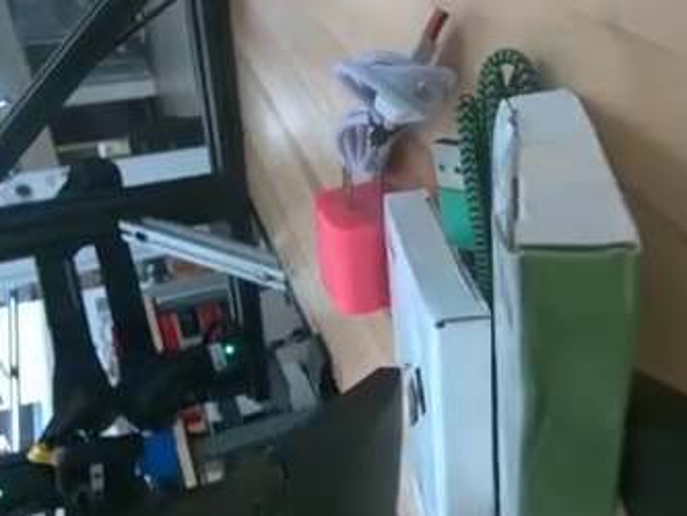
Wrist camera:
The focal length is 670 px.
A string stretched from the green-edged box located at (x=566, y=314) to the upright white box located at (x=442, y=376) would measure 2.0 in.
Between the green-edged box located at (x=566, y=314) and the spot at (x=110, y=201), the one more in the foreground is the green-edged box located at (x=566, y=314).
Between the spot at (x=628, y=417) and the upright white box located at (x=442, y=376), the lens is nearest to the spot at (x=628, y=417).
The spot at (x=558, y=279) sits 2.9 in from the camera.
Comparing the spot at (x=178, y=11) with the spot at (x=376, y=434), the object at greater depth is the spot at (x=178, y=11).
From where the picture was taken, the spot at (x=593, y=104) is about 4.5 in away.
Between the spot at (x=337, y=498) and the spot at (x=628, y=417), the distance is 1.8 in.
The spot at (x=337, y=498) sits 2.6 in from the camera.
